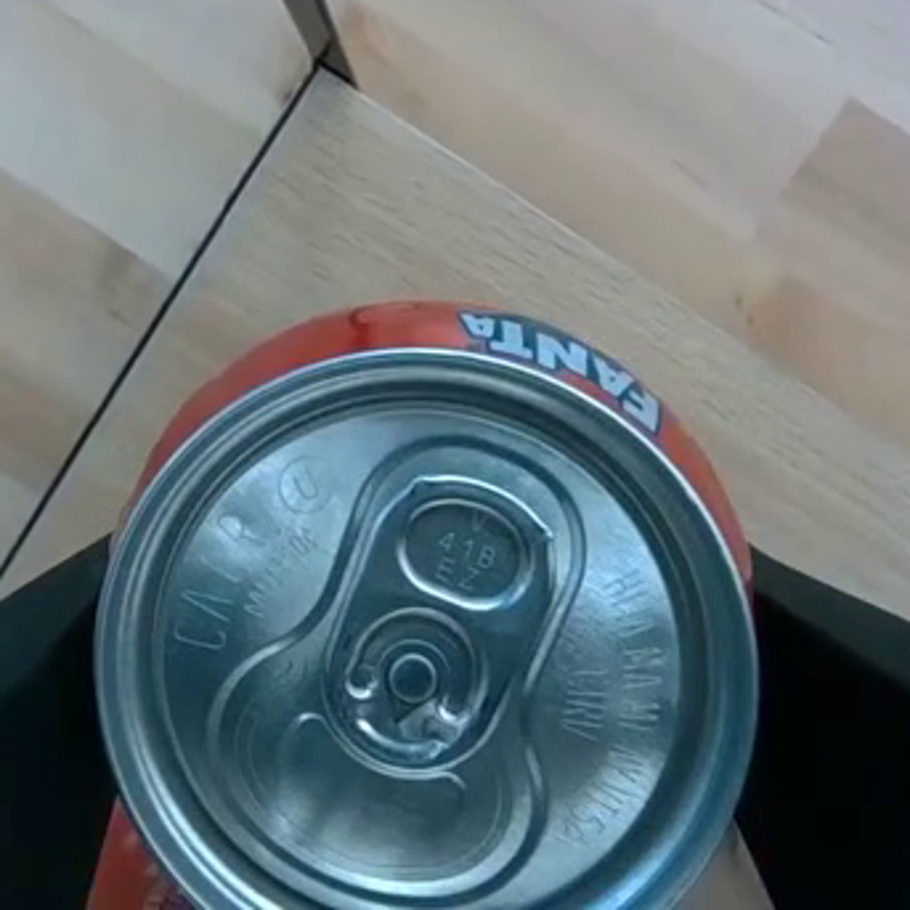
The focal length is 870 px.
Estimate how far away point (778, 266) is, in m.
0.225
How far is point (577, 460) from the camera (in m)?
0.070
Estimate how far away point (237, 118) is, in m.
0.238
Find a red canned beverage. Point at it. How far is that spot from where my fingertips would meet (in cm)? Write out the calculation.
Where the fingertips would meet: at (427, 582), depth ≈ 10.9 cm
Red canned beverage: at (431, 648), depth ≈ 7.1 cm
Forward = object depth - fingertip depth = 7.1 - 10.9 = -3.8 cm
Right of the fingertips ≈ -0.3 cm
Down from the fingertips ≈ -0.1 cm
Straight-line distance = sqrt(forward^2 + right^2 + down^2) = sqrt((-3.8)^2 + (-0.3)^2 + (-0.1)^2) = 3.8 cm
